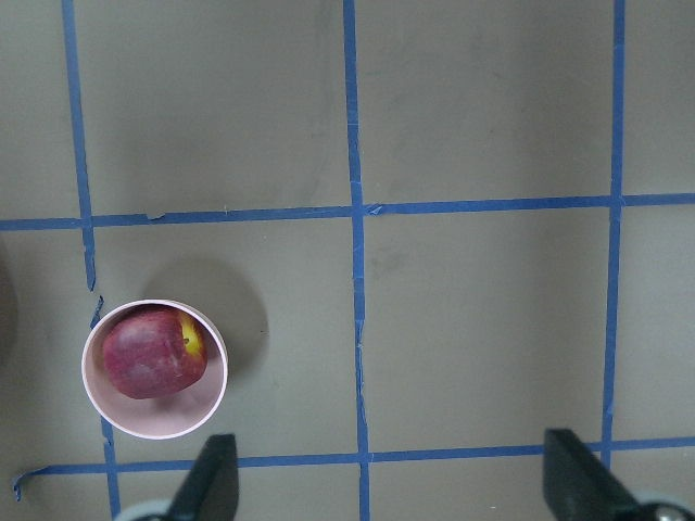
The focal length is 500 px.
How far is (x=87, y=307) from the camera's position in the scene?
18.18 inches

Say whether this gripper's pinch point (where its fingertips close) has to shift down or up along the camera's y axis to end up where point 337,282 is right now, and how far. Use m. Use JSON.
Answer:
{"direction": "up", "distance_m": 0.039}

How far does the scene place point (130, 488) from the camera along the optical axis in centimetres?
48.7

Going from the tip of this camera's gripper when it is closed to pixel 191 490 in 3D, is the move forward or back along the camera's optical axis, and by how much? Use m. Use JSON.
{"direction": "back", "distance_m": 0.045}

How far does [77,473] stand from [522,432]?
1.411ft

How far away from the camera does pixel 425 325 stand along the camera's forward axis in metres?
0.47

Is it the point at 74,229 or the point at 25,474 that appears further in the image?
the point at 25,474

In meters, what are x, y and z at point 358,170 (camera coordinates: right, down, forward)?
(0.009, -0.081, 0.449)

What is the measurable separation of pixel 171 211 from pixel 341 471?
29.3 centimetres

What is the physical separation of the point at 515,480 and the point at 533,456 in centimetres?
3.0

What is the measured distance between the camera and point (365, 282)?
0.46 metres

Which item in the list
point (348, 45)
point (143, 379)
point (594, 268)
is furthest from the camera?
point (594, 268)

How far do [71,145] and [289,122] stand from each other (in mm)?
193

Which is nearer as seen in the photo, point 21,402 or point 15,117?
point 15,117

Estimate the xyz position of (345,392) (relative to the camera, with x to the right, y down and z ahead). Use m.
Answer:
(-0.003, 0.123, 0.476)

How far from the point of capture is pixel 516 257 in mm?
461

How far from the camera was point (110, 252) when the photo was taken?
1.493 feet

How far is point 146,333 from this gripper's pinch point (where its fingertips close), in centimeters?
29.8

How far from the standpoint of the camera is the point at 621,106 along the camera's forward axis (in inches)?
17.55

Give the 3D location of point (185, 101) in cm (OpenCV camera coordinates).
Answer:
(-14.3, -14.0, 43.9)

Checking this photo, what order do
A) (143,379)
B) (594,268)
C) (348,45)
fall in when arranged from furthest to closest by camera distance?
1. (594,268)
2. (348,45)
3. (143,379)

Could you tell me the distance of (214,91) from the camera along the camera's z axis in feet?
1.44

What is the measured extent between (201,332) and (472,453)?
11.06 inches

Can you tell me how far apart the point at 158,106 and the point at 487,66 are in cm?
28.9

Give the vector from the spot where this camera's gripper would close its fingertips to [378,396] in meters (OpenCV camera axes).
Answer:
(0.016, 0.070, 0.316)

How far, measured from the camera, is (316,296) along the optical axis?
0.46 metres

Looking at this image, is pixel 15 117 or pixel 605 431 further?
pixel 605 431
